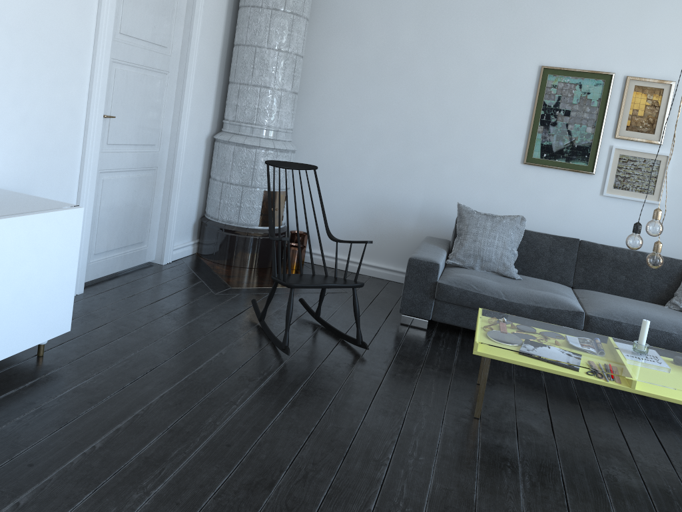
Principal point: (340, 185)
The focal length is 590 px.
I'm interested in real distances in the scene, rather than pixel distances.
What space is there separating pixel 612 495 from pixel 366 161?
3341 mm

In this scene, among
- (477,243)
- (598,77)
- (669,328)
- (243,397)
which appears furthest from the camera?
(598,77)

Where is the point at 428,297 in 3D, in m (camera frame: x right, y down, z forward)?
(0.60, 0.76, 4.01)

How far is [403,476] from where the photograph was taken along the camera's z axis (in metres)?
2.28

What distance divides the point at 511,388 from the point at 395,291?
5.66 ft

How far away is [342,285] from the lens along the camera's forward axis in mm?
3392

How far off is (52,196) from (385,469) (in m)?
2.35

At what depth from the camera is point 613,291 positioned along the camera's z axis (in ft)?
14.3

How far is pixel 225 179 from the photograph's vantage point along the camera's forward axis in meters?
4.88

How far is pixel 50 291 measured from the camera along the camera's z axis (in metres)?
2.66

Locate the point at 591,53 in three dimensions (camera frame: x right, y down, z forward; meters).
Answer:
(2.01, -1.06, 4.71)

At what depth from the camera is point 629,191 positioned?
4.69 meters

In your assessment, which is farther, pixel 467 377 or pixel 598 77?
pixel 598 77

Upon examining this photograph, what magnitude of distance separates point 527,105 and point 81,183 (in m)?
3.44

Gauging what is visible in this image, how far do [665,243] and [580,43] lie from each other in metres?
1.74

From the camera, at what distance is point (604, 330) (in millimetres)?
3692

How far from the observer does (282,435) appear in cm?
244

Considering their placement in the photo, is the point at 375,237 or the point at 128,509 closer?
the point at 128,509

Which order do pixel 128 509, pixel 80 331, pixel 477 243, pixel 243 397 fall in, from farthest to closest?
pixel 477 243, pixel 80 331, pixel 243 397, pixel 128 509

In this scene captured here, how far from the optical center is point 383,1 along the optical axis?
5118 millimetres

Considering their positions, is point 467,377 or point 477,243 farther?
point 477,243

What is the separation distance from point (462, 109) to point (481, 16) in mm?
783

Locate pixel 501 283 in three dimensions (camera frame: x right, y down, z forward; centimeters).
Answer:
(113, 68, 412)
